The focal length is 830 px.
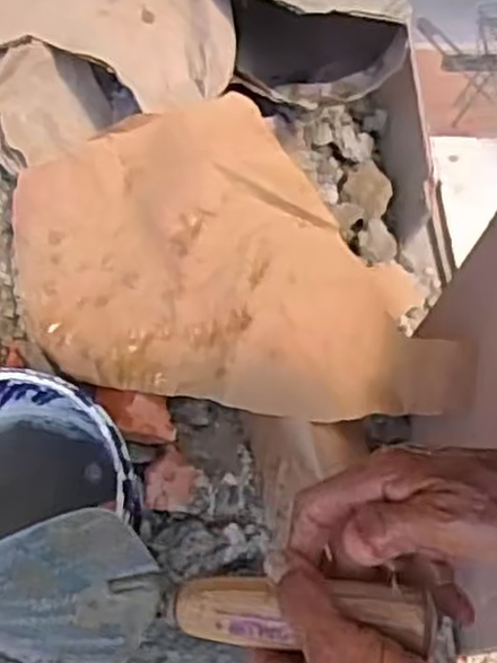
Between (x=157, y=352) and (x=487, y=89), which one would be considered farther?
(x=487, y=89)

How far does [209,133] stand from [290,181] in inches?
3.47

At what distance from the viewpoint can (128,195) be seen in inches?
30.18

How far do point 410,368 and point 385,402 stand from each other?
41 millimetres

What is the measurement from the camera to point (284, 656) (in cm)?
38.6

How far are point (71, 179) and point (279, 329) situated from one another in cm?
23.6

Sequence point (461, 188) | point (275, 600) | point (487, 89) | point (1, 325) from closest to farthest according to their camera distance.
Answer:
point (275, 600) → point (1, 325) → point (461, 188) → point (487, 89)

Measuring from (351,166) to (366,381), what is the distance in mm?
442

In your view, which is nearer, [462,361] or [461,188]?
[462,361]

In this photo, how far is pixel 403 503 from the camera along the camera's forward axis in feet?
1.202

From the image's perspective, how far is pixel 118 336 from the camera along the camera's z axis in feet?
2.493

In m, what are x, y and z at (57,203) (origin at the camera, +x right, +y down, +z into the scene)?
(-0.177, -0.117, 0.758)

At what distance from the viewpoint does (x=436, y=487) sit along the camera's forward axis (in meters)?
0.359

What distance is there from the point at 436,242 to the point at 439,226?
0.021 metres

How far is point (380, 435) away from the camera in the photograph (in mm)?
932

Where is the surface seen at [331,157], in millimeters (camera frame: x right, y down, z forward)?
(109, -230, 1118)

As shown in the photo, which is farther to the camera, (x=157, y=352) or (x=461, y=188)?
(x=461, y=188)

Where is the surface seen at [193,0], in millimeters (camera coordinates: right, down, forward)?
(-58, -342, 873)

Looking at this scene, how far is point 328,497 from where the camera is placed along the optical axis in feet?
1.281

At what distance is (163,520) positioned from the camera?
75.8 cm

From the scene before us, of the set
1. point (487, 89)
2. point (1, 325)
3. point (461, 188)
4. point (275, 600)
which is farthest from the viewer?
point (487, 89)

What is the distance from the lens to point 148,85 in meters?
0.849

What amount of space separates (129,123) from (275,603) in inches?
19.97
